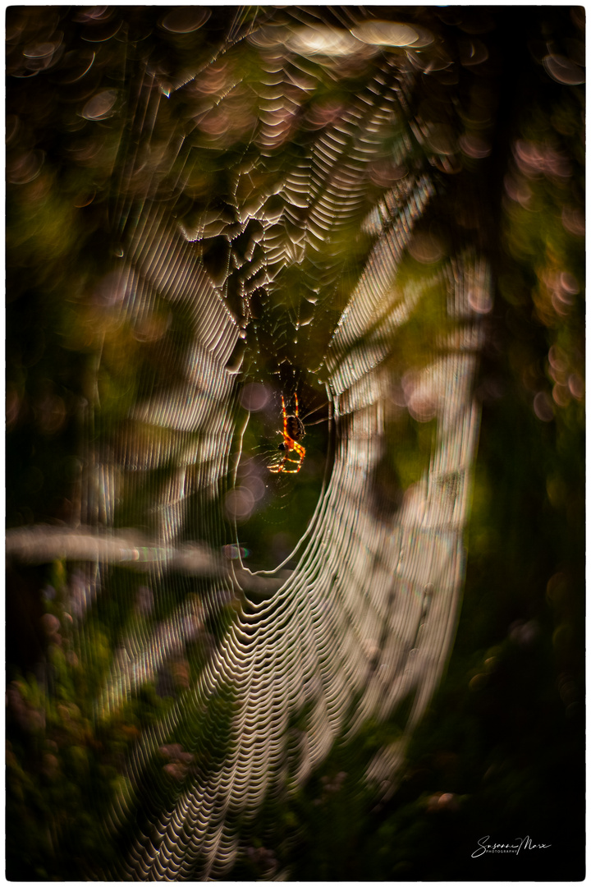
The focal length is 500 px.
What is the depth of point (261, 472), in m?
0.142
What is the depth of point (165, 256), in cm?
13.5
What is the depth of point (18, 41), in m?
0.134
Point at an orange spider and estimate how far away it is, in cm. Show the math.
Location: (290, 442)
Edges: (287, 474), (296, 394)
Span in the image = √((296 − 287)² + (474 − 394)²) = 81 px
Physical span ≈ 2.3 cm
Distance = focal length × physical span / span in the image = 500 × 2.3 / 81 = 14.2 cm
